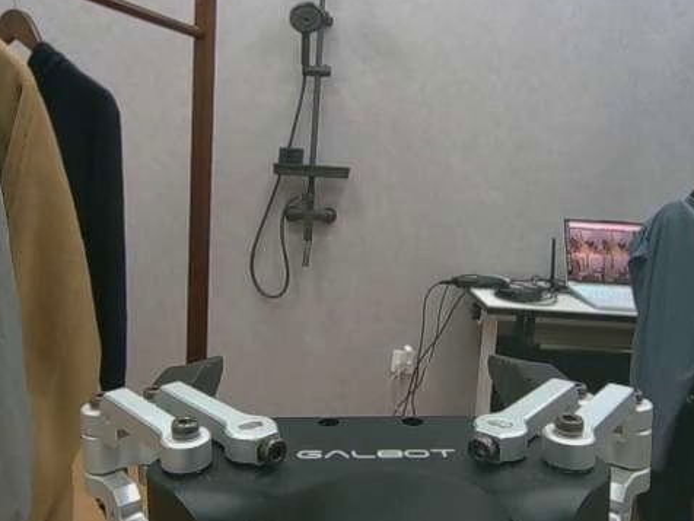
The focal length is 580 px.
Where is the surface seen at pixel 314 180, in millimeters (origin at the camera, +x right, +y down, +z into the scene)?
(-121, -296, 2114)

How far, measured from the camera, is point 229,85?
212.9cm

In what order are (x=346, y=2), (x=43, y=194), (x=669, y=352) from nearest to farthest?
(x=43, y=194)
(x=669, y=352)
(x=346, y=2)

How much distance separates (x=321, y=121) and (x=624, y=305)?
47.40 inches

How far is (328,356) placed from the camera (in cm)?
227.5

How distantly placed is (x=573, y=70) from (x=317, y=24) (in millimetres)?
968

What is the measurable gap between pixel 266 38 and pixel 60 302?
1.647 m

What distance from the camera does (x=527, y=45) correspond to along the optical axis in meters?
2.114

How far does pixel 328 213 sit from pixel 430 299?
51.6cm

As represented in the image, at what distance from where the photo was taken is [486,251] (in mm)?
2221

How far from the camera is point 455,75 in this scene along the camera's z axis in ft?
6.982

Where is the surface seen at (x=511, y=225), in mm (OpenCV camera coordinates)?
(622, -134, 2207)

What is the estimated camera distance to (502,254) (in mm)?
2222

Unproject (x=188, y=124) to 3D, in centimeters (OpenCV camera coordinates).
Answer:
(-60.1, -51.5, 214.8)

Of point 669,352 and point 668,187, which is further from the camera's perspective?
point 668,187

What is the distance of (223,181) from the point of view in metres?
2.179

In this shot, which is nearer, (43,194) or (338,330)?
(43,194)

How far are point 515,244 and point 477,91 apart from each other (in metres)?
0.595

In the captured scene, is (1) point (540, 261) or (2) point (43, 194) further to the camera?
(1) point (540, 261)

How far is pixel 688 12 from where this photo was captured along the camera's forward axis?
210.0 centimetres

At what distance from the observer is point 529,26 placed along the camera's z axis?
82.85 inches

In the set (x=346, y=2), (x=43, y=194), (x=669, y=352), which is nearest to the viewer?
(x=43, y=194)

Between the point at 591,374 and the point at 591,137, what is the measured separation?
0.880 m
